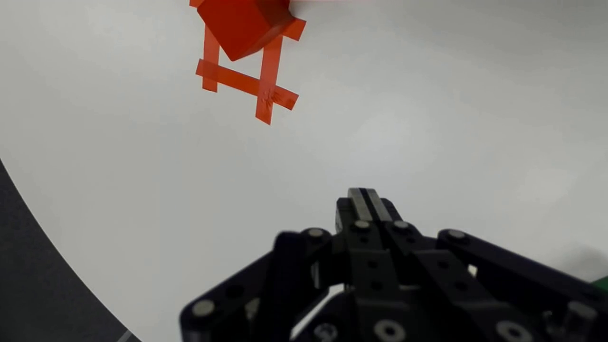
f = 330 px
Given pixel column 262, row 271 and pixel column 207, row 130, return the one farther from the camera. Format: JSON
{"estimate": "pixel column 207, row 130"}
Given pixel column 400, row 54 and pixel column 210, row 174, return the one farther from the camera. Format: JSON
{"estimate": "pixel column 210, row 174"}
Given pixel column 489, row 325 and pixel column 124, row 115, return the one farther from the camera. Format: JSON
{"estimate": "pixel column 124, row 115"}
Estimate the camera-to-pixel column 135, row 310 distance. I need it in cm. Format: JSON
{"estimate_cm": 69.6}
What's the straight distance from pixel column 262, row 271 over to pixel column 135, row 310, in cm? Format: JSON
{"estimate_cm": 73.3}
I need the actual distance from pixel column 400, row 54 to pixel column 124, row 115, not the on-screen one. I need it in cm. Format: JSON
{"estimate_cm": 35.0}
